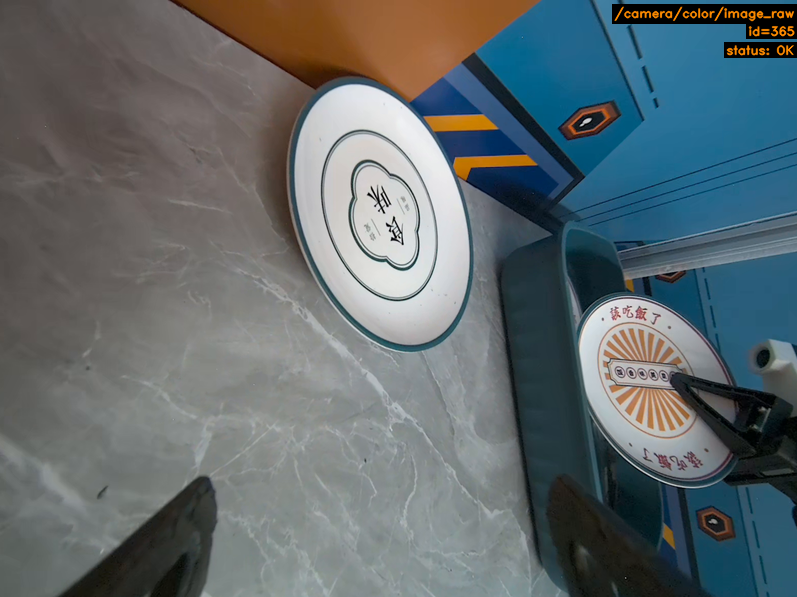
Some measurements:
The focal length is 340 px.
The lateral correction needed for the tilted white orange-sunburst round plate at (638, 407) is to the right.
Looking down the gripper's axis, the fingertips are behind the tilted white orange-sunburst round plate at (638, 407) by 0.201 m.
